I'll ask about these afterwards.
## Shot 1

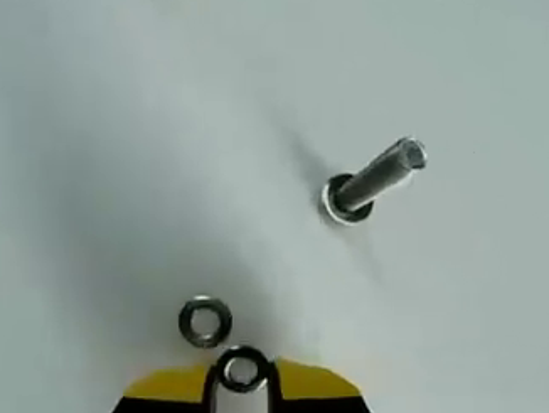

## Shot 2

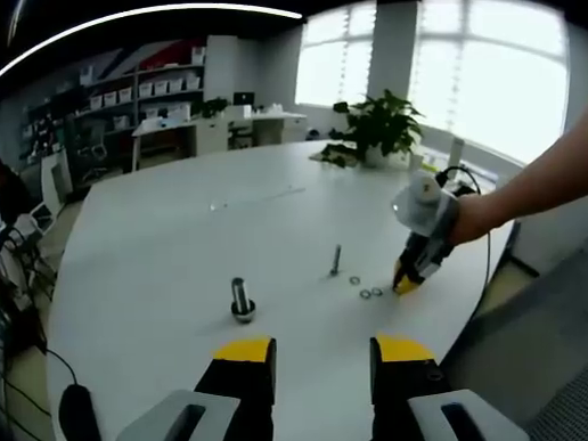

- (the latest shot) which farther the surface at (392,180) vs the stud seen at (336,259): surface at (392,180)
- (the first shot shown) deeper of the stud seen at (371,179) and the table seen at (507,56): table
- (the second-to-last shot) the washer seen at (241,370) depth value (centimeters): 12.1
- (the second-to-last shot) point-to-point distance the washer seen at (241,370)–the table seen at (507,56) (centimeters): 22.1
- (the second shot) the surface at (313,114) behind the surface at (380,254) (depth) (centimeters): 359.1
